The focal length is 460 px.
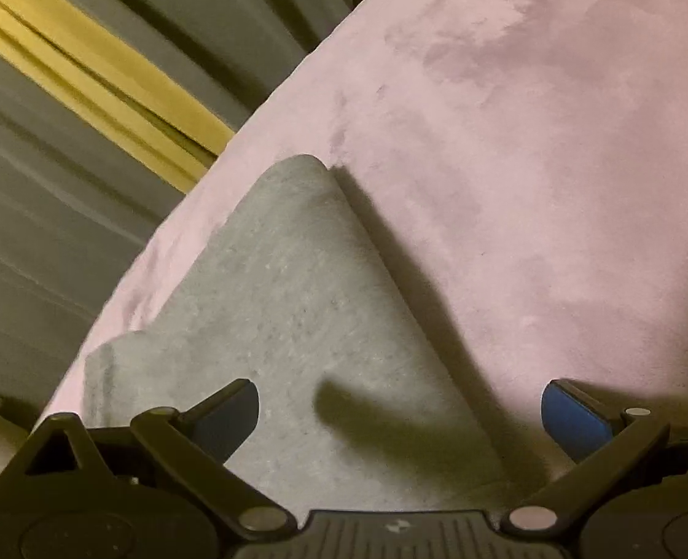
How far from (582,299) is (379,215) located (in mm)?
131

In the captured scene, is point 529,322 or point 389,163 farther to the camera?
point 389,163

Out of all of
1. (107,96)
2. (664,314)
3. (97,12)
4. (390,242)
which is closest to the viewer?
(664,314)

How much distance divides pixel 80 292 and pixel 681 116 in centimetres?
169.7

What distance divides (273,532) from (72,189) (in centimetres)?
146.9

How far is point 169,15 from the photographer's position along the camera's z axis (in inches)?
39.93

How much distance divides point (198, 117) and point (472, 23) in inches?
43.82

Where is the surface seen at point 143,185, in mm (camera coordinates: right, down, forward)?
(-622, -284, 1294)

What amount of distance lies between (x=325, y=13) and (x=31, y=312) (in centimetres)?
143.4

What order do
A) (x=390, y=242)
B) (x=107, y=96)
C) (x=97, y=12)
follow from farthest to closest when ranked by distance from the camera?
(x=107, y=96) > (x=97, y=12) > (x=390, y=242)

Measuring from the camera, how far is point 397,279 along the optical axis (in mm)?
224

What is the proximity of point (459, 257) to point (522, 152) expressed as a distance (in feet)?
0.199

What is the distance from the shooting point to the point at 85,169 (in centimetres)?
119.7

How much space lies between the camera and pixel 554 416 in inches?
4.39

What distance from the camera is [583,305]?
0.151 metres

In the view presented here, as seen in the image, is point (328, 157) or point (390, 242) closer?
point (390, 242)

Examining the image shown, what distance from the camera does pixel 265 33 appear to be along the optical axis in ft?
3.726

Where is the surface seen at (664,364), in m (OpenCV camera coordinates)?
(0.102, 0.028, 0.119)

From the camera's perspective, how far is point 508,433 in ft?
0.474

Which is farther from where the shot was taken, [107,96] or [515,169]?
[107,96]

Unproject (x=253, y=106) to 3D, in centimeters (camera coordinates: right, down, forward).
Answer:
(-27.1, -49.5, 124.3)

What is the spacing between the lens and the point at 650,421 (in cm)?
7.6

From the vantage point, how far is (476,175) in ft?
0.709
